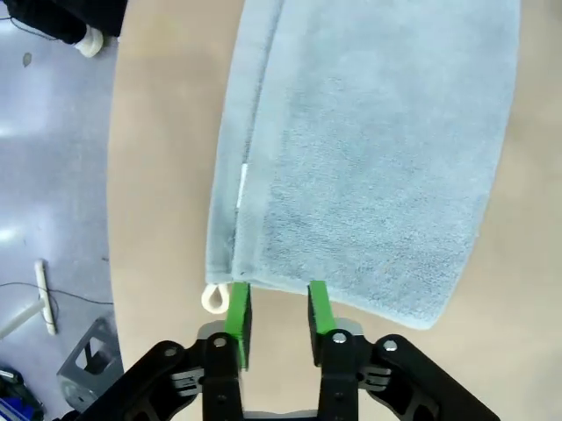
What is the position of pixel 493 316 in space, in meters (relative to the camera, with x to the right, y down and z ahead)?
(0.179, 0.083, 0.215)

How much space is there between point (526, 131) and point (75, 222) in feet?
5.200

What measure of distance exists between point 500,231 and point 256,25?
8.82 inches

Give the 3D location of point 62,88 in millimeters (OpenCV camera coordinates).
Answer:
(-973, -577, 1115)

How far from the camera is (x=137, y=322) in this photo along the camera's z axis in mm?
261

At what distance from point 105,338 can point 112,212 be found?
4.712ft

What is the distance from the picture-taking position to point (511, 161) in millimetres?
183

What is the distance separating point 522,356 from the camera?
22.2 centimetres

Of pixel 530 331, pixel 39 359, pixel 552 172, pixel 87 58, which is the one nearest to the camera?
pixel 552 172

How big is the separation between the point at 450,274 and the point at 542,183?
0.104m

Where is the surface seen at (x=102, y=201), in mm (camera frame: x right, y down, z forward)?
(-764, -66, 1231)

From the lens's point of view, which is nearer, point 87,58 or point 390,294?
point 390,294

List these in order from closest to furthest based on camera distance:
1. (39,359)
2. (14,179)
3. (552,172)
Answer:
(552,172)
(14,179)
(39,359)

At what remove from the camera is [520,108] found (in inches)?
6.76

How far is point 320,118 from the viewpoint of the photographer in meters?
0.194

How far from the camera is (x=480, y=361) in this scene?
0.228m

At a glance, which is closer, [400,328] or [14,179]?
[400,328]

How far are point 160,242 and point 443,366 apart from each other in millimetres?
261

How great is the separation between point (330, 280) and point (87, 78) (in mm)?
1368

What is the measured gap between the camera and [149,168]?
0.220 metres

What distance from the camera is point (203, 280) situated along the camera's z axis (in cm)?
23.8

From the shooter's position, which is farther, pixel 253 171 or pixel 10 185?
pixel 10 185

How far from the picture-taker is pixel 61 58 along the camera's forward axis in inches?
42.37
